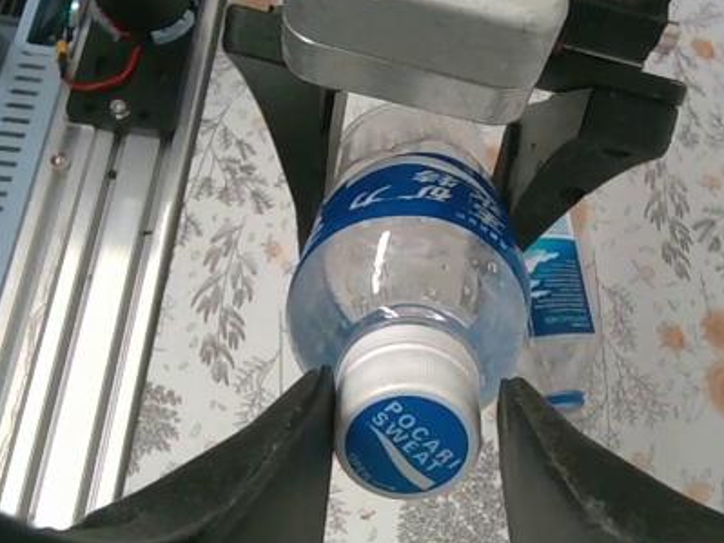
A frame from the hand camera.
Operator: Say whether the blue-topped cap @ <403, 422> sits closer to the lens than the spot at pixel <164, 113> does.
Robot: yep
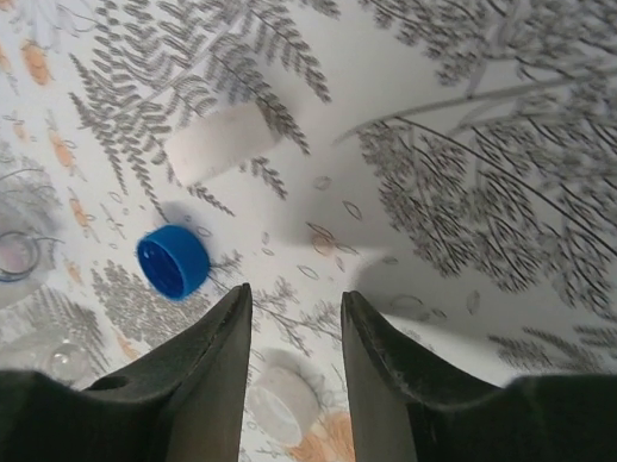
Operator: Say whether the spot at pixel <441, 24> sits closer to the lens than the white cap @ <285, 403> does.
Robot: yep
